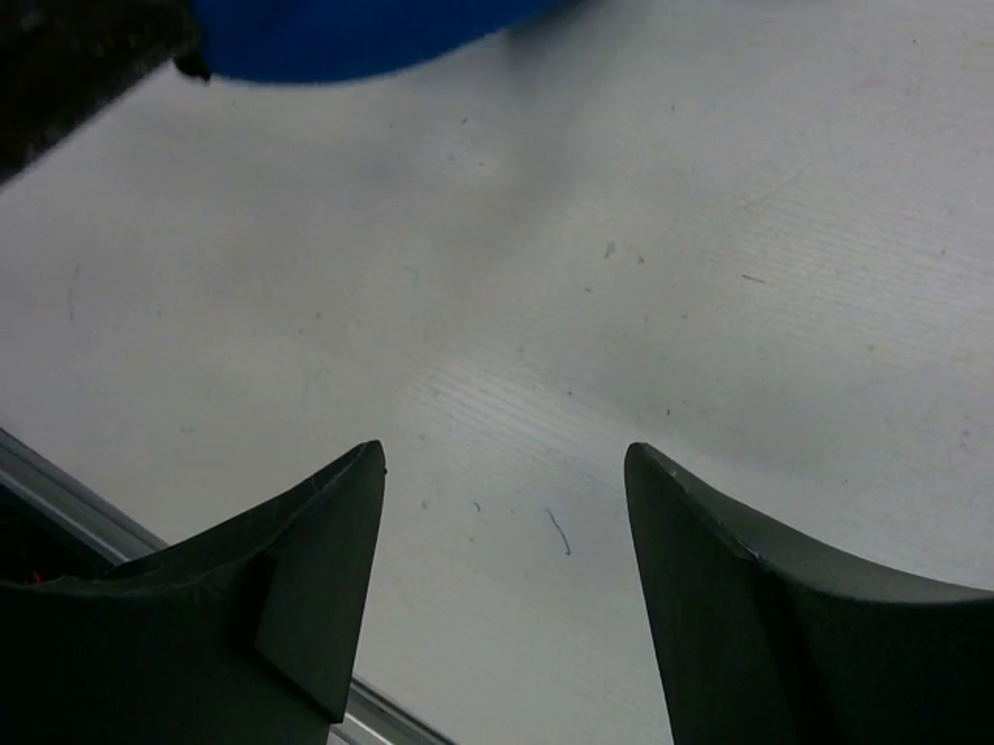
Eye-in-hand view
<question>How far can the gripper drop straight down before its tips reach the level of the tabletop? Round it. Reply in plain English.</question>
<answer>The fingertips are 14 centimetres off the tabletop.</answer>
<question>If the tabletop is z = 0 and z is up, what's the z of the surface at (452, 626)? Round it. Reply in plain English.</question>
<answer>Measured up from the tabletop, the surface at (452, 626) is at 0 centimetres.</answer>
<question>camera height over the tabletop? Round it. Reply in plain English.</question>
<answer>The camera is 27 centimetres above the tabletop.</answer>
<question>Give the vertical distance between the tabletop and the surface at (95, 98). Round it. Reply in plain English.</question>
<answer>Measured up from the tabletop, the surface at (95, 98) is at 16 centimetres.</answer>
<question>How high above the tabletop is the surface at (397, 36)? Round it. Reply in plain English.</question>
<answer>The surface at (397, 36) is 10 centimetres above the tabletop.</answer>
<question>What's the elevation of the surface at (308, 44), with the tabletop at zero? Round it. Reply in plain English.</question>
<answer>Measured up from the tabletop, the surface at (308, 44) is at 12 centimetres.</answer>
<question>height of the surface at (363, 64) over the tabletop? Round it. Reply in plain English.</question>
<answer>Relative to the tabletop, the height of the surface at (363, 64) is 11 centimetres.</answer>
